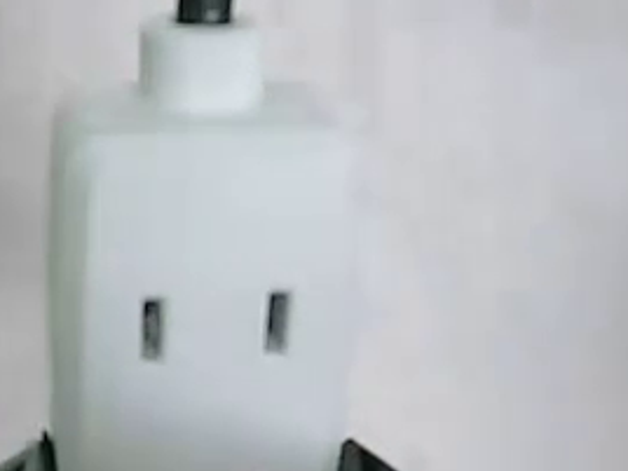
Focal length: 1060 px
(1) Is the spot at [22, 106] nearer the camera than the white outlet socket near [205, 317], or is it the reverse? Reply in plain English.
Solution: Of the spot at [22, 106] and the white outlet socket near [205, 317], nearest the camera position is the white outlet socket near [205, 317].
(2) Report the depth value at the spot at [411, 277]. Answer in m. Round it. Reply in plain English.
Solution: Looking through the camera, the spot at [411, 277] is about 0.19 meters away.
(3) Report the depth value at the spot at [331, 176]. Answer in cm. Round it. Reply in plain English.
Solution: In this image, the depth of the spot at [331, 176] is roughly 10 centimeters.
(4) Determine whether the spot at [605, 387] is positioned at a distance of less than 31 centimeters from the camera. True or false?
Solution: true
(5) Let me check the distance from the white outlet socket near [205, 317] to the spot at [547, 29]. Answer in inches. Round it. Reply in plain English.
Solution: The white outlet socket near [205, 317] and the spot at [547, 29] are 3 inches apart.
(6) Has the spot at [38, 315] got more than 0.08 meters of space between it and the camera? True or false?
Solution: true
